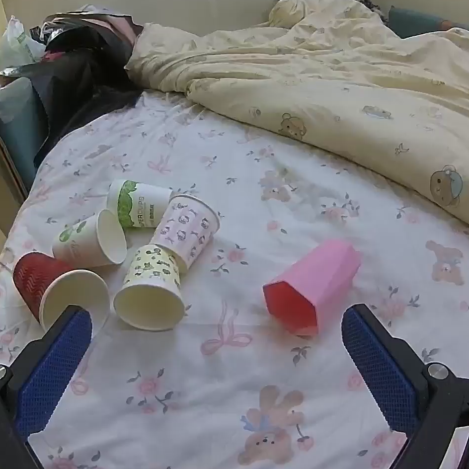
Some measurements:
For the red ribbed paper cup seen at 46,278 to end up at the yellow-patterned cup seen at 151,286, does it shift right or left?
right
Which side of the image would the pink plastic cup seen at 310,286 move toward on its way to the yellow-patterned cup seen at 151,286, the left or the right?
left
Which direction, right or left, gets the pink-patterned cup seen at 186,225 over to the pink plastic cup seen at 310,286?
right
Is the pink-patterned cup seen at 186,225 too wide for the robot's fingers, which open to 2 cm?
Yes
